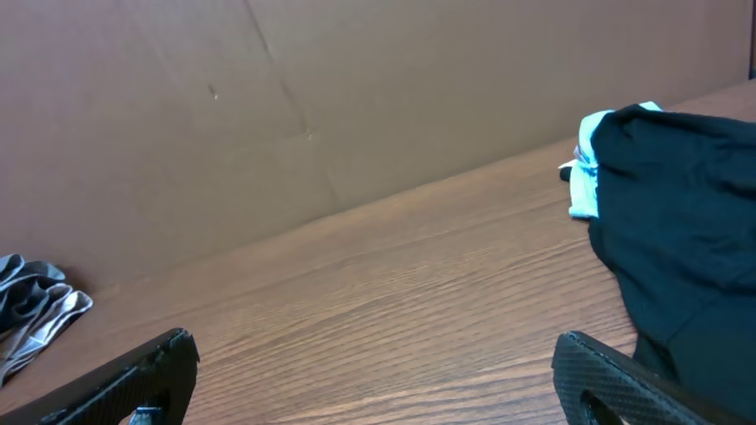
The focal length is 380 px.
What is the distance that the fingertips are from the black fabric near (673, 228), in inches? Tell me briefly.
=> From the fingertips, the distance to the black fabric near (673, 228) comes to 12.9 inches.
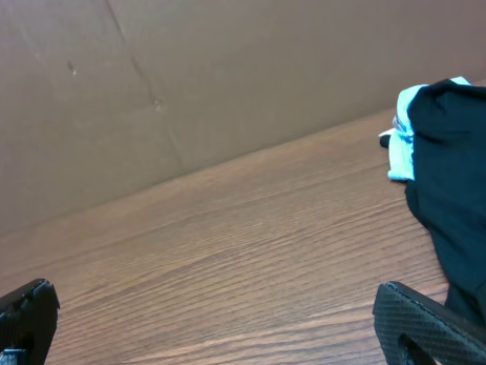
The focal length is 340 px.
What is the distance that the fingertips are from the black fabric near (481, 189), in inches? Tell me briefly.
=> From the fingertips, the distance to the black fabric near (481, 189) comes to 12.9 inches.
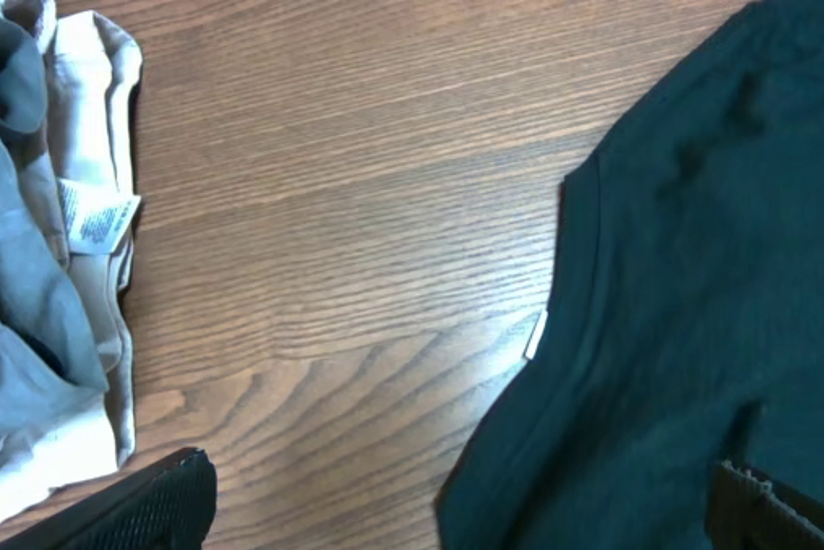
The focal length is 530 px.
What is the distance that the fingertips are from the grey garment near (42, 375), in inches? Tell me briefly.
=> From the fingertips, the distance to the grey garment near (42, 375) comes to 7.0 inches.
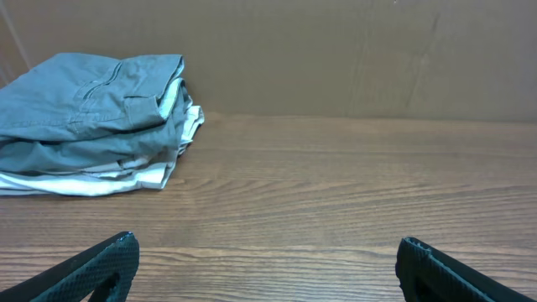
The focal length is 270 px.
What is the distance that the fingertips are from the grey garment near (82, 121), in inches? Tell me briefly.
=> From the fingertips, the distance to the grey garment near (82, 121) comes to 13.5 inches.
